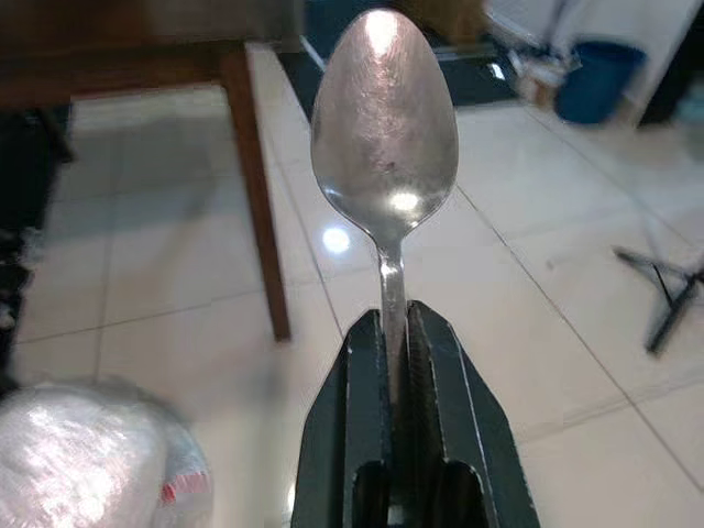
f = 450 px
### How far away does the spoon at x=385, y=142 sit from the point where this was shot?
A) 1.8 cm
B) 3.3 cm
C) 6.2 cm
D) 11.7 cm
D)

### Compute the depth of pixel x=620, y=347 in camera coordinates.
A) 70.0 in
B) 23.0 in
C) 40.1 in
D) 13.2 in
C)

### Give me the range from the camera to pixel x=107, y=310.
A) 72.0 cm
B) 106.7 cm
B)

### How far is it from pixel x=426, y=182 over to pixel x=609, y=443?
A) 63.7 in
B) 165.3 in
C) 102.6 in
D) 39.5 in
D)

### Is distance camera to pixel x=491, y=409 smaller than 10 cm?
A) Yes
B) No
A)

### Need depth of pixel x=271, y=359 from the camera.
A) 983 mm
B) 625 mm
A)

